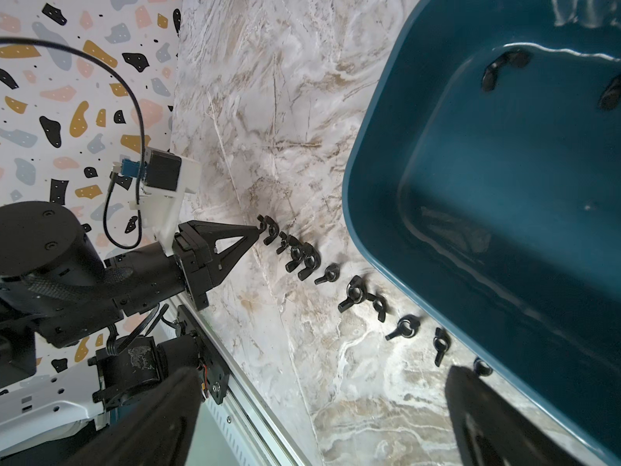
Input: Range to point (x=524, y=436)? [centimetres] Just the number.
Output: 6.0
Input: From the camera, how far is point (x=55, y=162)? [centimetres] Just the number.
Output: 52.9
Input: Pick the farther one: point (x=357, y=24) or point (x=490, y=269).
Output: point (x=357, y=24)
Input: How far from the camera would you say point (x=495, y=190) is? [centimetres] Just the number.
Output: 16.8
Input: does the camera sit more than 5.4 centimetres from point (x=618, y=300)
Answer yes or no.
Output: Yes.
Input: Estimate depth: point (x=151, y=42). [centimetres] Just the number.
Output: 55.4
